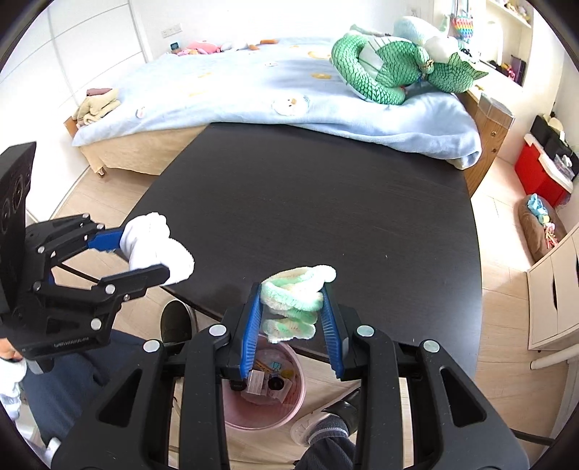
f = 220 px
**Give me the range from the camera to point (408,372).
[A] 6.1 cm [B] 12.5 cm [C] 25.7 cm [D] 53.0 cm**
A

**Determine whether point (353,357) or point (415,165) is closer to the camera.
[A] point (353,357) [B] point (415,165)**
A

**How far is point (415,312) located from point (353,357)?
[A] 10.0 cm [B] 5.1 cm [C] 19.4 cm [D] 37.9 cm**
C

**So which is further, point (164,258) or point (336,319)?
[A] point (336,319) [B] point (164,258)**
B

